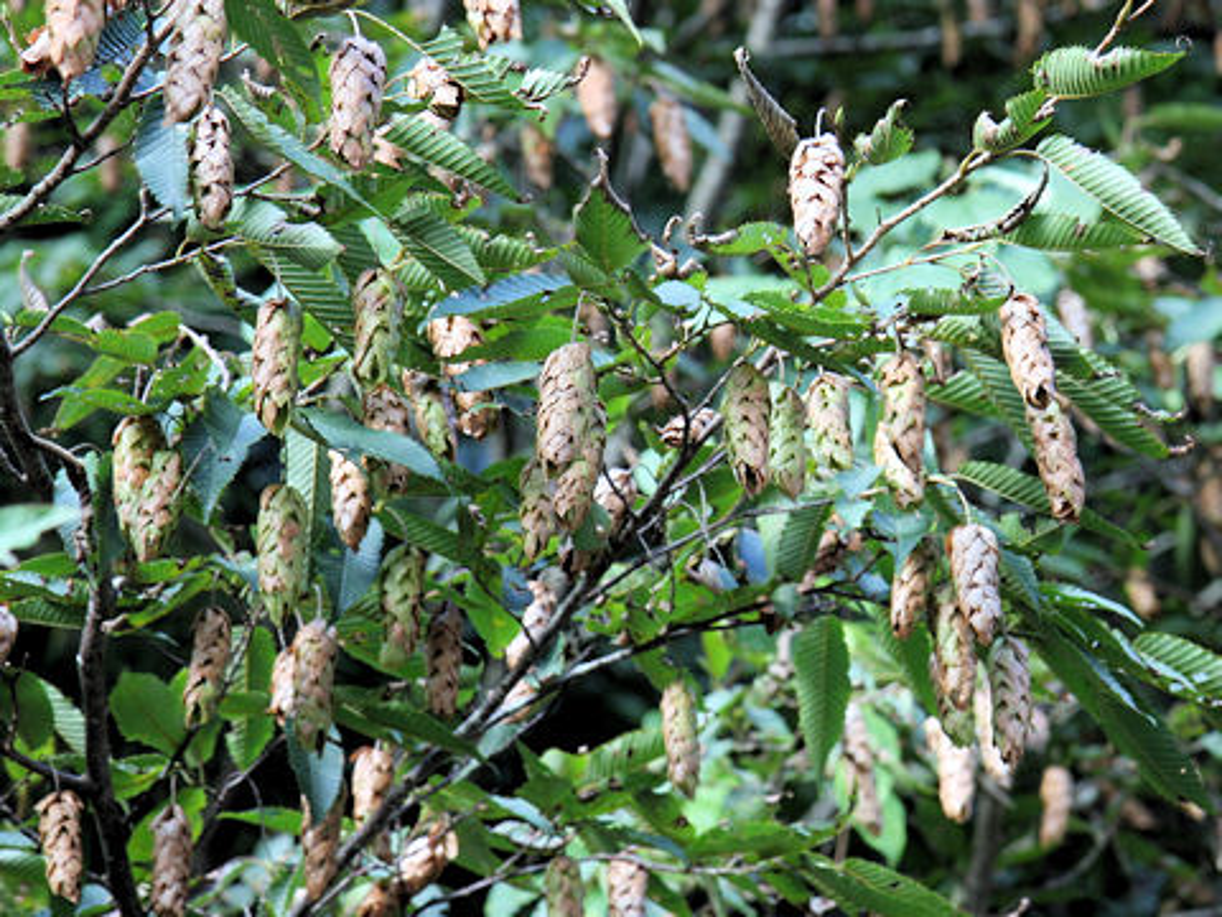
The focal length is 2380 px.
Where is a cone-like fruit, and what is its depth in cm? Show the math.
Pixel: (571, 431)
Opposite edges: (568, 345), (574, 531)
Size in the image = sqrt((574 - 568)**2 + (531 - 345)**2) = 186 px
Actual size ~ 6.2 cm
Depth = focal length * actual size / size in the image = 2380 * 6.2 / 186 = 79.3 cm
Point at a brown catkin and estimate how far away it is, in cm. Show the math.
Pixel: (902, 429)
Opposite edges: (899, 355), (902, 505)
Size in the image = sqrt((902 - 899)**2 + (505 - 355)**2) = 150 px
Actual size ~ 5.2 cm
Depth = focal length * actual size / size in the image = 2380 * 5.2 / 150 = 82.5 cm
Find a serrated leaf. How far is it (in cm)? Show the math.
Pixel: (1123, 722)
Opposite edges: (1042, 632), (1205, 806)
Size in the image = sqrt((1205 - 1042)**2 + (806 - 632)**2) = 238 px
Actual size ~ 9.1 cm
Depth = focal length * actual size / size in the image = 2380 * 9.1 / 238 = 91.0 cm
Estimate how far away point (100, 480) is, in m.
0.862
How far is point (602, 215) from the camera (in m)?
0.806
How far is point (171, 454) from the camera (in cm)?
83.7
